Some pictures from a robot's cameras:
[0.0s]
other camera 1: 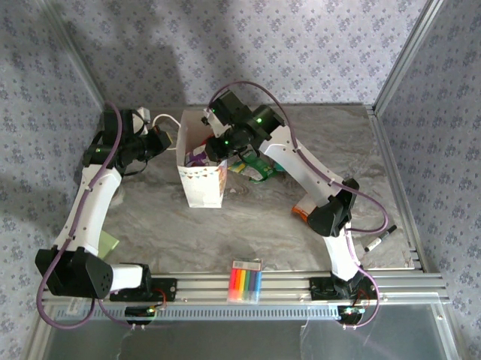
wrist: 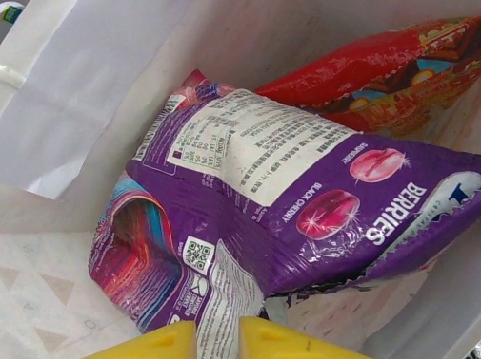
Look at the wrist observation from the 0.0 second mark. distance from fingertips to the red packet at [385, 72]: 130 mm.
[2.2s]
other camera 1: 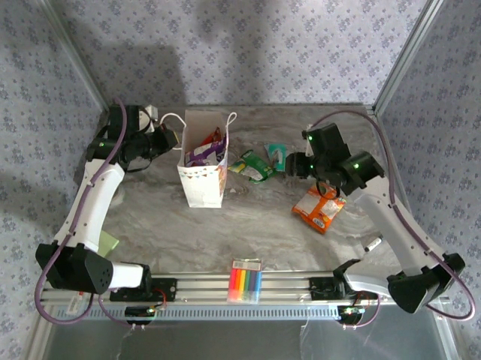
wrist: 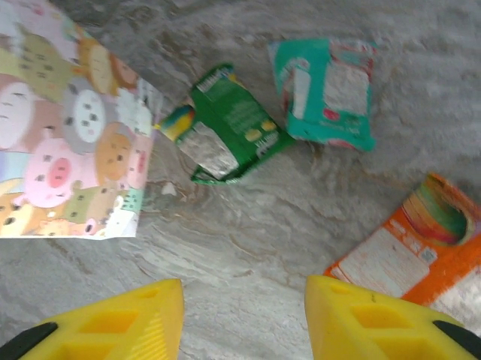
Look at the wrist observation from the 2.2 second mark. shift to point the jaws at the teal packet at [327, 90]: Right 90 mm, up 26 mm.
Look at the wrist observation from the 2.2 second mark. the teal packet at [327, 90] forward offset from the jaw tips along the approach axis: 250 mm.
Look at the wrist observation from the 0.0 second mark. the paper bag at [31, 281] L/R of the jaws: Left.
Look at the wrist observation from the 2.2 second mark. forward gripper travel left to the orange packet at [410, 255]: 149 mm.
